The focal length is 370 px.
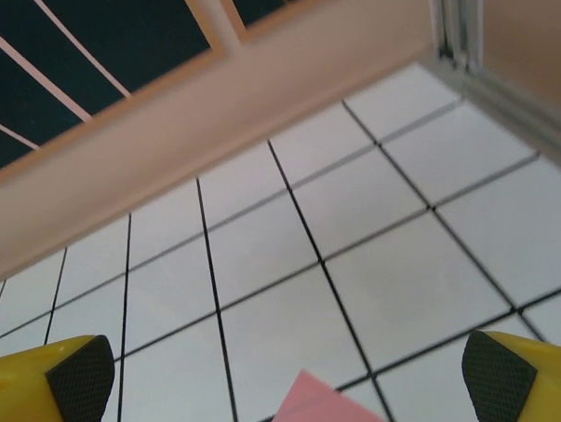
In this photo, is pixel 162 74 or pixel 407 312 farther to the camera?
pixel 162 74

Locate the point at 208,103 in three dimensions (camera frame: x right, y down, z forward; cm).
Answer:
(-8.6, -12.8, 44.2)

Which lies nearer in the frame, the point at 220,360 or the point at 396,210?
the point at 220,360

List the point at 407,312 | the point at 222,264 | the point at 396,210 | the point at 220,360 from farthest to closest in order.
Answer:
the point at 222,264 > the point at 396,210 > the point at 220,360 > the point at 407,312

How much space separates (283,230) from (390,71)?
0.249 meters

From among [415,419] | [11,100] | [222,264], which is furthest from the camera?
[11,100]

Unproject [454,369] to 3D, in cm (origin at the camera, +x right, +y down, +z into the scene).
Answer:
(10.7, 9.8, 22.3)

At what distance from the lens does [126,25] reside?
374mm

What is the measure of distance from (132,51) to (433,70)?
0.331m

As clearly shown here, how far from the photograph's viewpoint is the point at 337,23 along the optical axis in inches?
16.62

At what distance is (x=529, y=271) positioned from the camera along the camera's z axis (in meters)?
0.242

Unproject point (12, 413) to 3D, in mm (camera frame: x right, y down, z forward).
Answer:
(-46, 34, 61)

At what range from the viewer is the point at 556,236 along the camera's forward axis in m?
0.250

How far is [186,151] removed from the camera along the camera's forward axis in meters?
0.470

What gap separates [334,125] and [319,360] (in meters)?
0.263

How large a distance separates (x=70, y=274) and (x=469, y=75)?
0.505 meters

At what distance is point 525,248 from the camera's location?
0.830 feet

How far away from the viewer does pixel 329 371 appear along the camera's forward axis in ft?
0.826

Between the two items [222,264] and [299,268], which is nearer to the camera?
[299,268]

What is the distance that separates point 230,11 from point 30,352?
39.3 cm

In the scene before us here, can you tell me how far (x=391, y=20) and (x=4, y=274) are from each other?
603 millimetres

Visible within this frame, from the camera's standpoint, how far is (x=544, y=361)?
0.233 ft

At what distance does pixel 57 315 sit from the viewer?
1.316ft
